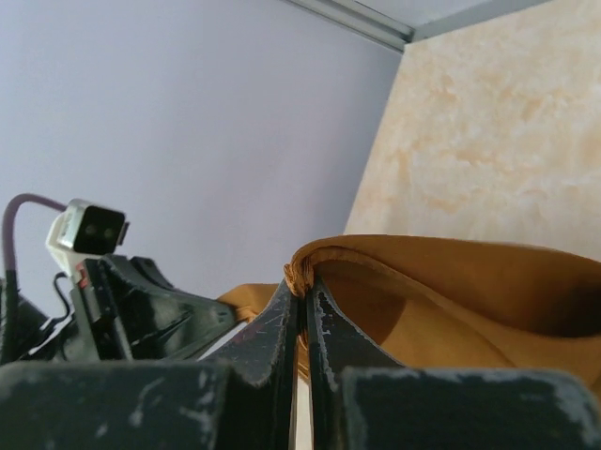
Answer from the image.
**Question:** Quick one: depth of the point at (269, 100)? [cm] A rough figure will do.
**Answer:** About 56 centimetres.

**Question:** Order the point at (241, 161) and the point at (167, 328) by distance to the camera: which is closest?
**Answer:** The closer one is the point at (167, 328).

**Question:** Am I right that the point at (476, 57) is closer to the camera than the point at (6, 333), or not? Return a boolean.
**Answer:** False

